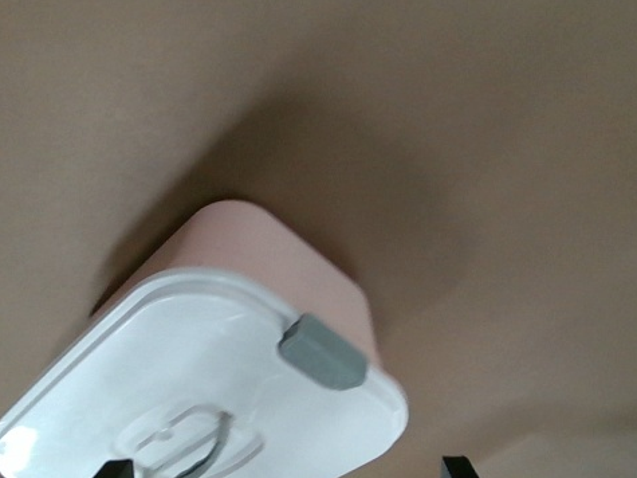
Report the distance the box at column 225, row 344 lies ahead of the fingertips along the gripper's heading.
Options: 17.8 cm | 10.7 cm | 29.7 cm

17.8 cm

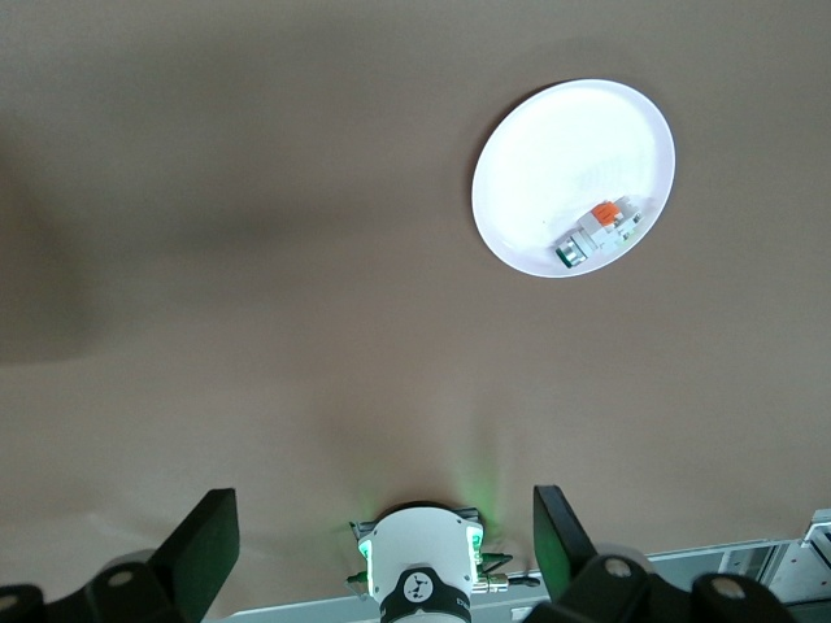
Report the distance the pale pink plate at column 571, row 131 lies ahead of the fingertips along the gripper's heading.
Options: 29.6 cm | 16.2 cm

29.6 cm

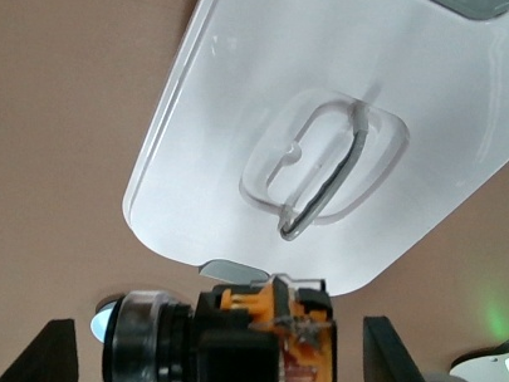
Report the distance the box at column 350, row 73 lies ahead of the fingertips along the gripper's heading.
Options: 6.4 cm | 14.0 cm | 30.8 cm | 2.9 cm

14.0 cm

